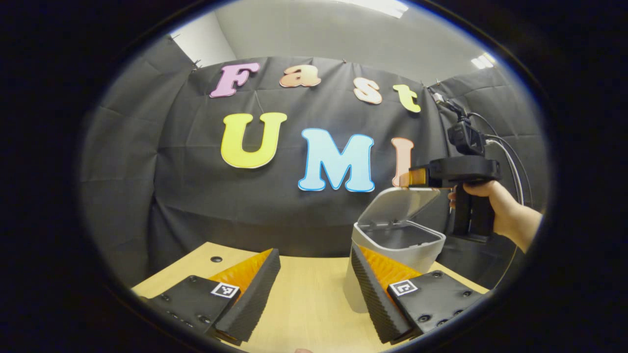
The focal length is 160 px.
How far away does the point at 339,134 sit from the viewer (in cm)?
82.2

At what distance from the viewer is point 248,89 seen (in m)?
0.77

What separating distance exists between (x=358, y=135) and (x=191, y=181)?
38.30 inches

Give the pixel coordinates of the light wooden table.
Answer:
[309, 299]

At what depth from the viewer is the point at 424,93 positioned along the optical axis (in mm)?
936

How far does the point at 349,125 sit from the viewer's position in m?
0.83

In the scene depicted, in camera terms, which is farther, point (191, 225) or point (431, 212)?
point (431, 212)

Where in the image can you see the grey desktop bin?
(392,245)

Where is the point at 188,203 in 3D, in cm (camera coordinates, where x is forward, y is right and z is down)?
(66.9, -69.6, 15.0)

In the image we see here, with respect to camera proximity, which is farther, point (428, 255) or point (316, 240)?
point (316, 240)

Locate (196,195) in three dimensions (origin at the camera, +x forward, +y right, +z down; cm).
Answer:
(67.7, -63.3, 9.4)

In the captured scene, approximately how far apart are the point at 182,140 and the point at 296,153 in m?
0.71

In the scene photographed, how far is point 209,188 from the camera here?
68.9 centimetres

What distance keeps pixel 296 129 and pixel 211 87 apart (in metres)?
0.73

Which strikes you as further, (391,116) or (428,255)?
(391,116)

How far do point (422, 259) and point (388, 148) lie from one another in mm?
750

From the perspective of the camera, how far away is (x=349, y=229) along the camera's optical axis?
74.9 cm

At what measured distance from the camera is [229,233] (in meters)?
0.70

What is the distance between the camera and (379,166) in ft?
2.72
